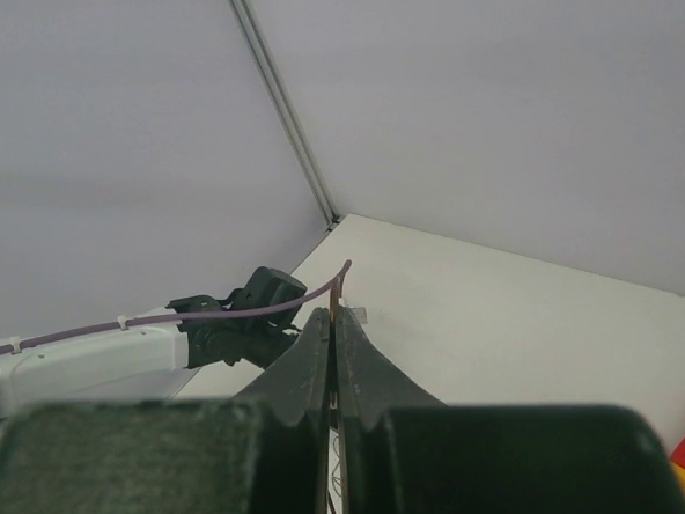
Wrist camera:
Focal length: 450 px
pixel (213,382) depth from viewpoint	0.875 m.
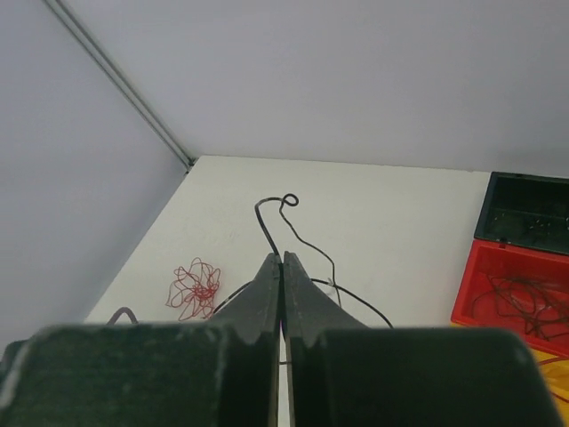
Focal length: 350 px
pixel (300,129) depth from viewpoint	0.724 m.
